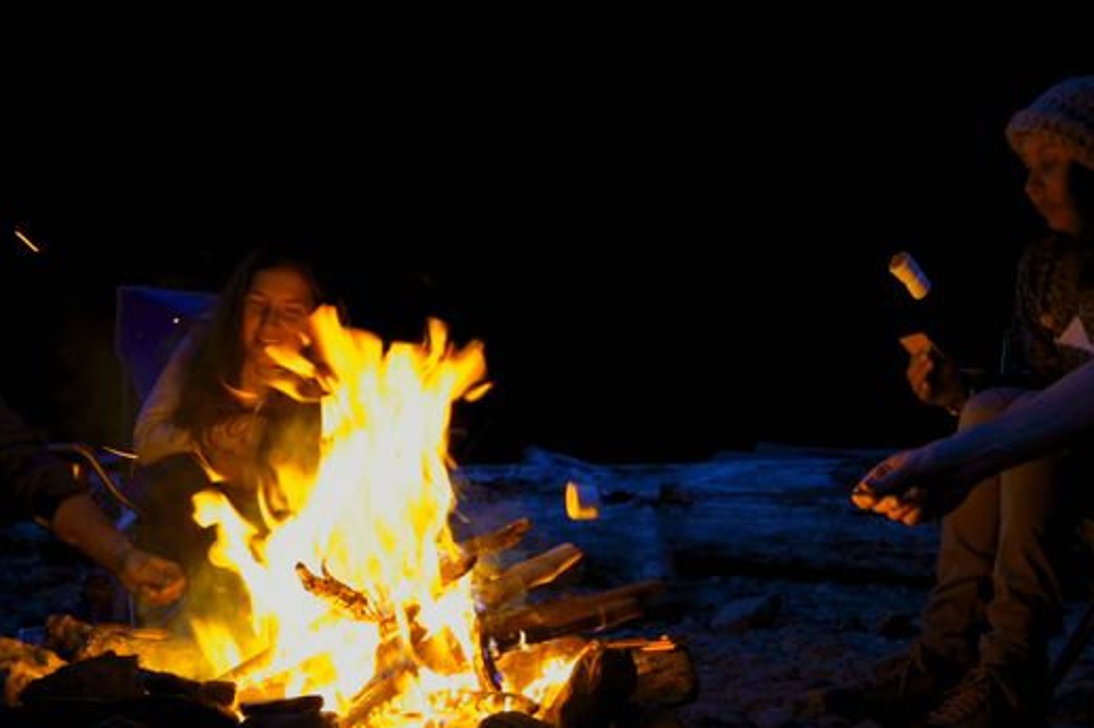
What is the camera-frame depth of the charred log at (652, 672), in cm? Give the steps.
Edges: (609, 646), (687, 646)
Actual size parallel to the image plane: about 21.2 cm
Apparent size = 687 - 609 = 78 px
Focal length: about 1380 px
Depth = focal length * actual size / apparent size = 1380 * 21.2 / 78 = 375.1 cm
